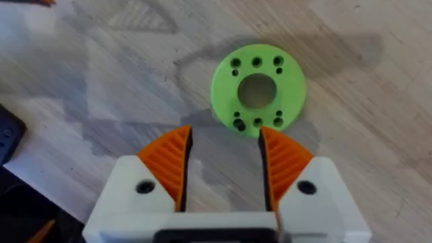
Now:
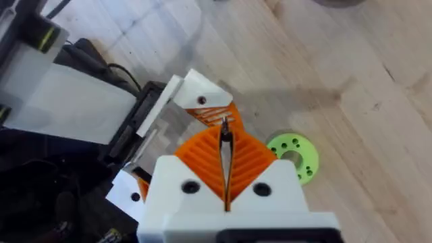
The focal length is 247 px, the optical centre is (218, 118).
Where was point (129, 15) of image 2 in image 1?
out of view
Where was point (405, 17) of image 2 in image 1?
out of view
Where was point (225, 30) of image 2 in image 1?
out of view
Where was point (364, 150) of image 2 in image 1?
[367, 73]
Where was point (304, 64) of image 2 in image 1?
out of view
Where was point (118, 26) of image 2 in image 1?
out of view
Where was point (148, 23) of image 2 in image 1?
out of view
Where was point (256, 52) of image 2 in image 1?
out of view
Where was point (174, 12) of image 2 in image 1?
out of view
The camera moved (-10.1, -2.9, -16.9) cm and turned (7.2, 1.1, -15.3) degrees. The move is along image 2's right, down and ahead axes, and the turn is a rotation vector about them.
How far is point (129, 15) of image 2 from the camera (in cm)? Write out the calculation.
Same point in image 1: out of view, so can't triangulate
Depth ≈ 44.0 cm
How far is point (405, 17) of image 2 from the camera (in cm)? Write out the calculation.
Same point in image 1: out of view, so can't triangulate
Depth ≈ 38.0 cm
